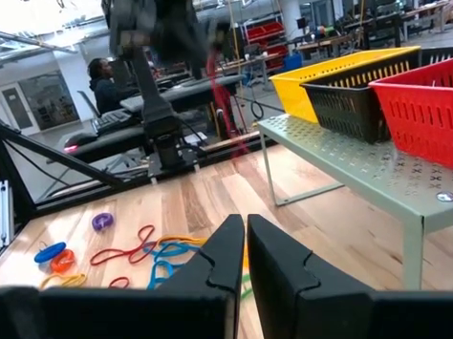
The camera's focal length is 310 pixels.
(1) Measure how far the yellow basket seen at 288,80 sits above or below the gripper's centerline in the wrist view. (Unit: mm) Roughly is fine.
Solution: Up by 30 mm
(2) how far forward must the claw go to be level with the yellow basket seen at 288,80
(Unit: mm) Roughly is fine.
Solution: 298 mm
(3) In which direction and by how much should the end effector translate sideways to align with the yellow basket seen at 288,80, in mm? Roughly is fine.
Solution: Right by 76 mm
